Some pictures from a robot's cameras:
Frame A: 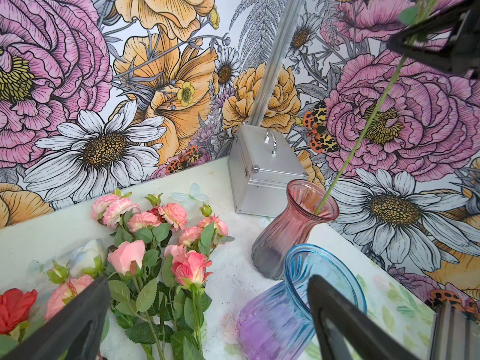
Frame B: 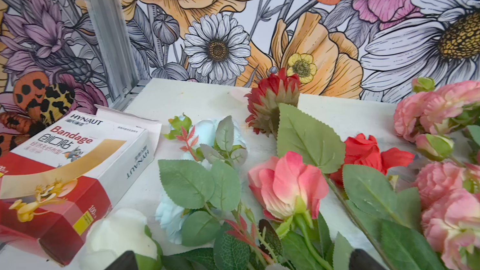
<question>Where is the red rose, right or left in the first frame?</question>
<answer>left</answer>
